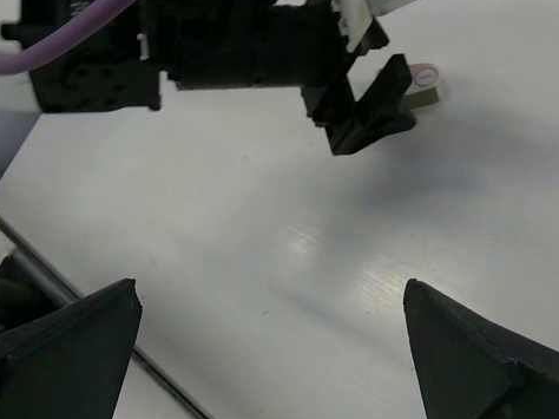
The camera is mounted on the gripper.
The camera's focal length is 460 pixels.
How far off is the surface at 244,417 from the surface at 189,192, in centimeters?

Roughly 25.3 cm in a straight line.

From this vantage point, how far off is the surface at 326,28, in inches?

Its depth is about 12.3 in.

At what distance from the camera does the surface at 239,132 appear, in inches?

I'd say 21.0 in.

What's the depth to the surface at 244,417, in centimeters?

About 41.0 cm.

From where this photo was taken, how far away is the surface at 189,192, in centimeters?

It's about 53.8 cm away.

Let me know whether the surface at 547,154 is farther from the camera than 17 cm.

Yes.

